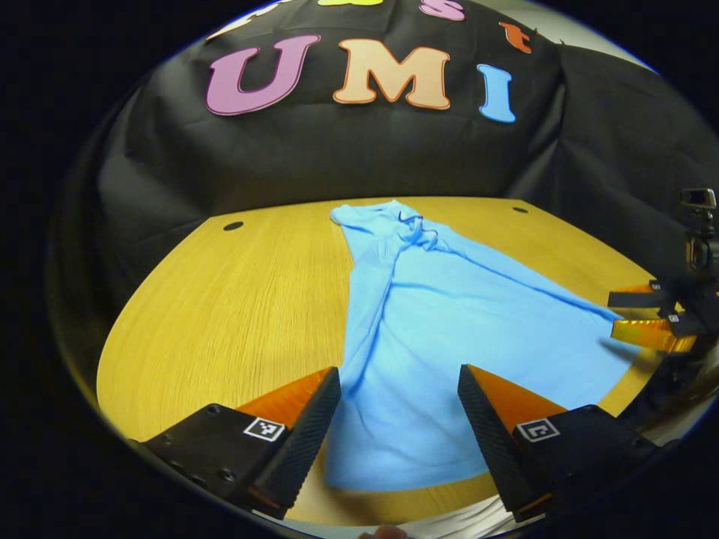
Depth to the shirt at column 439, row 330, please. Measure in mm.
Approximately 220 mm.

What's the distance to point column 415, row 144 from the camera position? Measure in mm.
Approximately 588 mm.

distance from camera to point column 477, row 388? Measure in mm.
Approximately 102 mm.

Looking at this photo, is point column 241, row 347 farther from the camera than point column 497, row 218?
Nope.

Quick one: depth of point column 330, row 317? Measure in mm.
Approximately 258 mm.

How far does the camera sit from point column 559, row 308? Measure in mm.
Approximately 218 mm.

